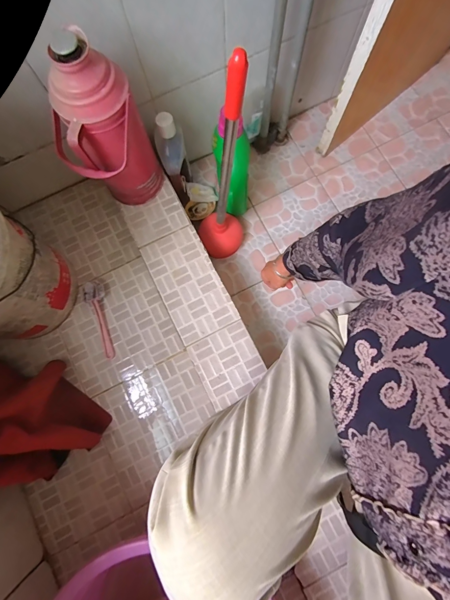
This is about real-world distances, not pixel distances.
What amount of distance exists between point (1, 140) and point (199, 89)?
493mm

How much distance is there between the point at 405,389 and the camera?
0.235 metres

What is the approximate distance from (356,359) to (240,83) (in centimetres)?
41.3

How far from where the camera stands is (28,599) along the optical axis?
23.75 inches

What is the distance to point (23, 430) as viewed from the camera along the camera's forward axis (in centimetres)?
58.6

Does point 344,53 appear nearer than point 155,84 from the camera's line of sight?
No

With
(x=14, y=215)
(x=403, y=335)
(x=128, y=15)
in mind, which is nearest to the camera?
(x=403, y=335)

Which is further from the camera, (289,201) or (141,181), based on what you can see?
(289,201)

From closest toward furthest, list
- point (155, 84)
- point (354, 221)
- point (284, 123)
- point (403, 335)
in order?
point (403, 335), point (354, 221), point (155, 84), point (284, 123)

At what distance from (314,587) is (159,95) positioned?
1193 mm

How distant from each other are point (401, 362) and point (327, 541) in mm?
637

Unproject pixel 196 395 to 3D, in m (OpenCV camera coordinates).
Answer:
(-0.074, 0.253, 0.760)

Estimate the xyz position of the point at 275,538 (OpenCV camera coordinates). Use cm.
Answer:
(4.5, 21.6, 26.0)

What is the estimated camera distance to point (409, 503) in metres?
0.235

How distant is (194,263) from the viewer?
772mm

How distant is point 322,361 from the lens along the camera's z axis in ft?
1.270

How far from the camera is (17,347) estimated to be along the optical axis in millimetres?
757

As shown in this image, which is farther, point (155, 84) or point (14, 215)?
point (14, 215)

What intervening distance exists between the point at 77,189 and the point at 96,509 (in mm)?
844

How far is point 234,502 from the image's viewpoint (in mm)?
260

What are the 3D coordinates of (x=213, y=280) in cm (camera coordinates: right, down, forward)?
(-2.9, -5.3, 76.2)

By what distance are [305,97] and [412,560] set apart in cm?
115.8

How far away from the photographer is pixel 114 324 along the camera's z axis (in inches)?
30.81
